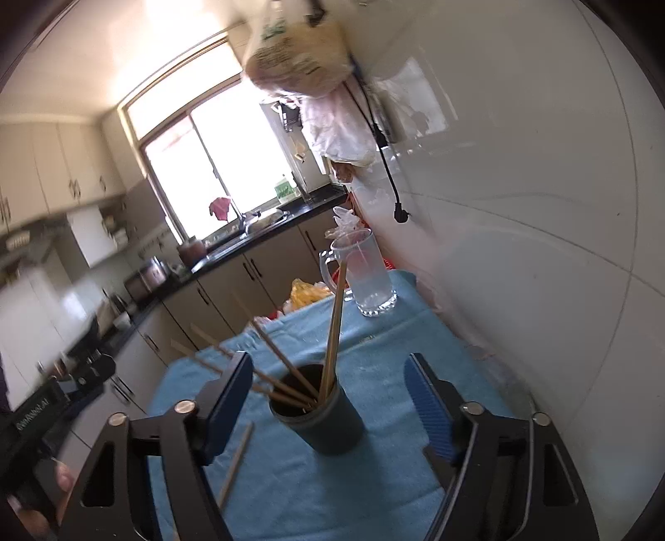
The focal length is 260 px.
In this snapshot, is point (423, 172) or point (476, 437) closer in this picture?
point (476, 437)

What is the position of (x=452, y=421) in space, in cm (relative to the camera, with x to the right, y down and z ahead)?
(3.9, 4.1, 6.4)

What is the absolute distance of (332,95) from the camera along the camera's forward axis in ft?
1.676

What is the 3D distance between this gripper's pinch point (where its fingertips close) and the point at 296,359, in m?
0.348

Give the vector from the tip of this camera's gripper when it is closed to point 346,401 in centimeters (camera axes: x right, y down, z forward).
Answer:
(2.0, 8.7, 12.9)

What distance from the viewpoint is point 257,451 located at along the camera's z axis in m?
0.309

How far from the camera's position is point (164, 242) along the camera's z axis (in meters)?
1.865

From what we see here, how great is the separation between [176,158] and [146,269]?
3.330 feet

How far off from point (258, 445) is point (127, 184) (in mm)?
2389

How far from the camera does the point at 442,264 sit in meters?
0.569

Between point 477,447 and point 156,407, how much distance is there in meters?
0.698

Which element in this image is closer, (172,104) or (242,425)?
(242,425)

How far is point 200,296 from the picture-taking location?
60.73 inches

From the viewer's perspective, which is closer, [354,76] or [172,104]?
[354,76]

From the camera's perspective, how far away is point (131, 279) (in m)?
1.400

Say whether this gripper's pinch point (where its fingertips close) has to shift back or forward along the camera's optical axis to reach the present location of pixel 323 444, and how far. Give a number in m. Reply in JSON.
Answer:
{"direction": "forward", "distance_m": 0.125}

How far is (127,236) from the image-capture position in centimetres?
174.5

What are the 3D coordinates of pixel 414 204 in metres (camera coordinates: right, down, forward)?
(0.211, -0.203, 0.571)

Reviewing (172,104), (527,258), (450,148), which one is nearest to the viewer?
(527,258)

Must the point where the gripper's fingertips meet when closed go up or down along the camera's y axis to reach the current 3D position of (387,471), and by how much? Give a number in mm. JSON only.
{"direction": "down", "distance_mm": 166}

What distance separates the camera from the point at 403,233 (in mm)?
766

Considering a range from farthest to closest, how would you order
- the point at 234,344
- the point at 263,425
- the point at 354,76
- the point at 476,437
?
the point at 234,344 > the point at 354,76 > the point at 263,425 > the point at 476,437

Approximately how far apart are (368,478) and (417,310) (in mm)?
296

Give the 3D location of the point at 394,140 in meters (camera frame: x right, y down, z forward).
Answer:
(0.144, -0.316, 0.468)

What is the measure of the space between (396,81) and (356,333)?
0.464 metres

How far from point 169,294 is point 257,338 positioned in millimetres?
1298

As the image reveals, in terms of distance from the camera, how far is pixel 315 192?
1.823 metres
